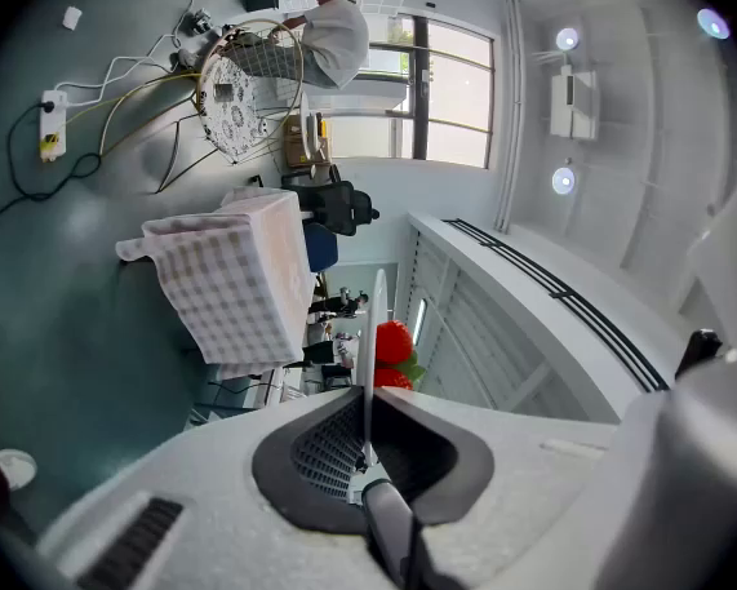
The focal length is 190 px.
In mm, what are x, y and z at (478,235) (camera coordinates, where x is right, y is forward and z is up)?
(2172, 3474, 1175)

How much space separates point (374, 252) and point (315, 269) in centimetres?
320.0

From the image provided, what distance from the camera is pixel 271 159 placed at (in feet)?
6.782

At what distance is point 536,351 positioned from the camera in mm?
1520

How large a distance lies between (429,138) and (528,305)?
410.4 cm

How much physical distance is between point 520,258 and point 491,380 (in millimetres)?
1931

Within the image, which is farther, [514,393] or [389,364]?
[514,393]

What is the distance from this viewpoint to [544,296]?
151.9cm

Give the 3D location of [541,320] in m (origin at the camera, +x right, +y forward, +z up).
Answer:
(1.361, 1.235, -0.206)

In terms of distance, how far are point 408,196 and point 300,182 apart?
3.074m

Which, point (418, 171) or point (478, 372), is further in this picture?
point (418, 171)

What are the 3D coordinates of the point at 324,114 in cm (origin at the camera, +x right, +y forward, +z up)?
(-85.2, 293.3, 353.8)

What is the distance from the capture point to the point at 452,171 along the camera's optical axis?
3724 millimetres

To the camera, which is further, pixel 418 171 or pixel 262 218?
pixel 418 171

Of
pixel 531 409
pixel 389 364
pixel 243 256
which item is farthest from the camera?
pixel 531 409

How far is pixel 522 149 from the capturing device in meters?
3.086

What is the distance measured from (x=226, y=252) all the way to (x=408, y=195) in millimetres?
4274

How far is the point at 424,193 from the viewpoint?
13.027 ft

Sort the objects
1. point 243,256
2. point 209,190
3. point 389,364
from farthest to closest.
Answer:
point 209,190
point 243,256
point 389,364

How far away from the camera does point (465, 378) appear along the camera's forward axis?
111.38 inches

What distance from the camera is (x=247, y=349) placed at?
695 millimetres

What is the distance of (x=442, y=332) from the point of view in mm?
3645

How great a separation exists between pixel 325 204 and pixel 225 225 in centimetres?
127.5
